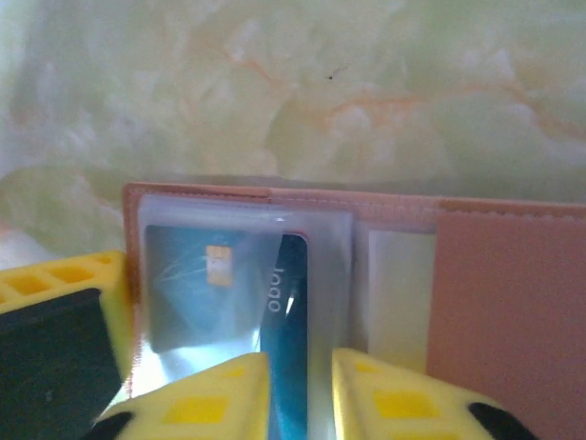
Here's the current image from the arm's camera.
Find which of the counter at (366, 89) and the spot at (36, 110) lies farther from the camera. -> The spot at (36, 110) is more distant.
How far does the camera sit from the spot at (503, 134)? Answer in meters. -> That's 0.078 meters.
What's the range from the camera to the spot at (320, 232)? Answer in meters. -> About 0.087 meters.
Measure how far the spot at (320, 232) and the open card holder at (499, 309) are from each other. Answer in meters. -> It comes to 0.042 meters.
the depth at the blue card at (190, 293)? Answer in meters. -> 0.106 meters or so.
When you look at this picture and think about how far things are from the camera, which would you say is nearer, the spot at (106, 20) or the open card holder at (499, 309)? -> The open card holder at (499, 309) is closest.
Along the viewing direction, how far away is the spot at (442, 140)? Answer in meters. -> It's about 0.083 meters away.
